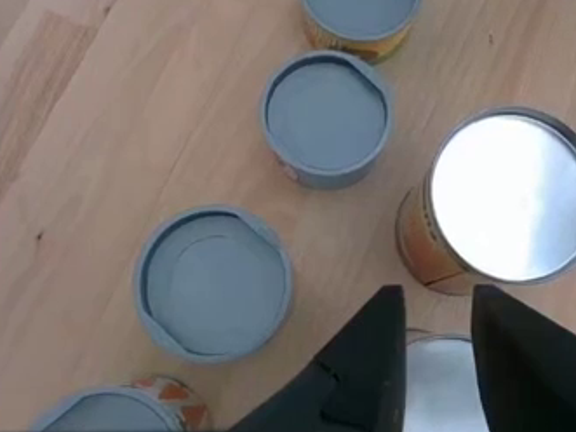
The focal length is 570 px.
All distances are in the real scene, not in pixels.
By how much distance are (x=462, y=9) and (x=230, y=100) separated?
142 millimetres

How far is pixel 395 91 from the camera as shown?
31.0cm

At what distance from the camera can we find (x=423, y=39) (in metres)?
0.314

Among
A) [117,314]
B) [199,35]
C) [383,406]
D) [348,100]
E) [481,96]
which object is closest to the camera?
[383,406]

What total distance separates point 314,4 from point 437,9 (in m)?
0.078

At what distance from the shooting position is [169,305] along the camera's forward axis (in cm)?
24.6

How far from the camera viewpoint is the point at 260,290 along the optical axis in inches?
9.58

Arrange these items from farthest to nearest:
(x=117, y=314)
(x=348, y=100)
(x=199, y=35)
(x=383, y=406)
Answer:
(x=199, y=35), (x=117, y=314), (x=348, y=100), (x=383, y=406)

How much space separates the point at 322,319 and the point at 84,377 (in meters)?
0.142

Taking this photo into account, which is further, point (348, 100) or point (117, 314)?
point (117, 314)

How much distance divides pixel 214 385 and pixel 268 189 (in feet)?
0.340

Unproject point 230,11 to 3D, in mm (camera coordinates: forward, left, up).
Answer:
(374, 35, 131)

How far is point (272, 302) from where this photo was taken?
0.793 feet

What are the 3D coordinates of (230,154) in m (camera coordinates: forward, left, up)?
(0.311, 0.029, 0.033)

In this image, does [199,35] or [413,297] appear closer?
[413,297]

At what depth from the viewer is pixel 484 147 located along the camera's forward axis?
0.203 metres

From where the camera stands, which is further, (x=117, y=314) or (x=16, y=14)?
(x=16, y=14)

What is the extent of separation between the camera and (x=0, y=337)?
347 mm

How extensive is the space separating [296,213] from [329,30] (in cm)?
9.5

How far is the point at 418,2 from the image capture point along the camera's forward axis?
11.11 inches

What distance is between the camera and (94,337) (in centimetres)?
34.1

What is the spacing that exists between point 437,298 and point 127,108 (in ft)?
0.719

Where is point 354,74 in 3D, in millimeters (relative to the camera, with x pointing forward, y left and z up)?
(282, -34, 71)
